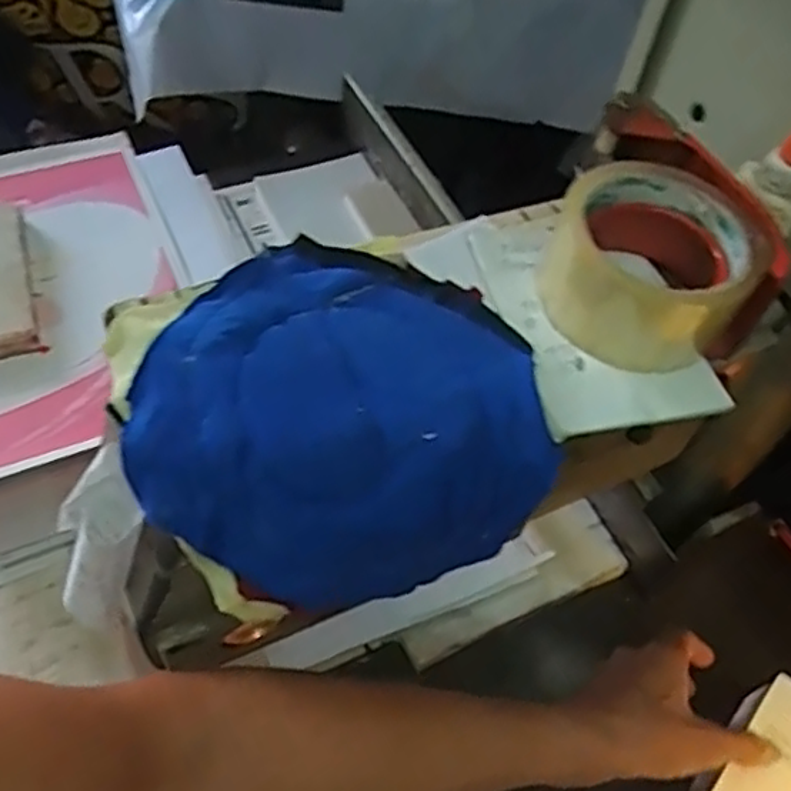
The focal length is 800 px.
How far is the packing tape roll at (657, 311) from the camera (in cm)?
39.0
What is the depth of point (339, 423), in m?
0.341
